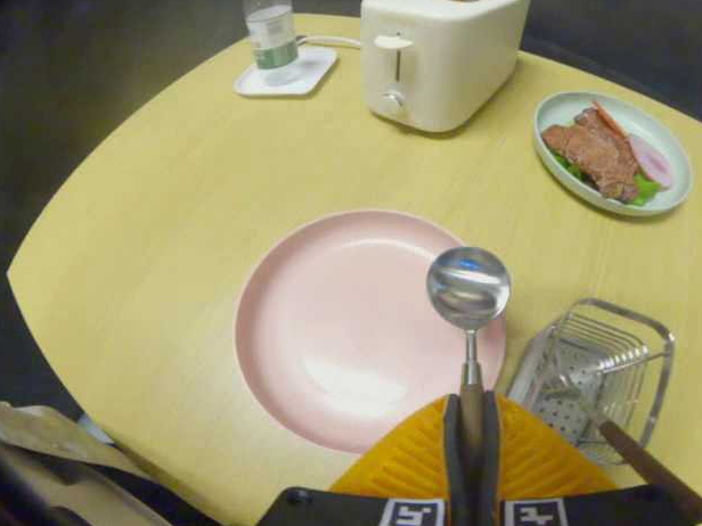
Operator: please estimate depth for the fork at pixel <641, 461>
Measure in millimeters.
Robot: Approx. 99 millimeters.
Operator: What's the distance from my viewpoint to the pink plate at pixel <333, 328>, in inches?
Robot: Approx. 11.7 inches.
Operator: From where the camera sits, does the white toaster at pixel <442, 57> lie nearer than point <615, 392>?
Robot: No.
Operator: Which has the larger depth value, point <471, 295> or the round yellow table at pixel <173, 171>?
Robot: The round yellow table at pixel <173, 171>.
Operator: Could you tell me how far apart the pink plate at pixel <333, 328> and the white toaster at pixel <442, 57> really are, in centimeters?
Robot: Approx. 28.3 centimeters.
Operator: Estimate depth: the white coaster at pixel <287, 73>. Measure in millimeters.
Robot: Approx. 462 millimeters.
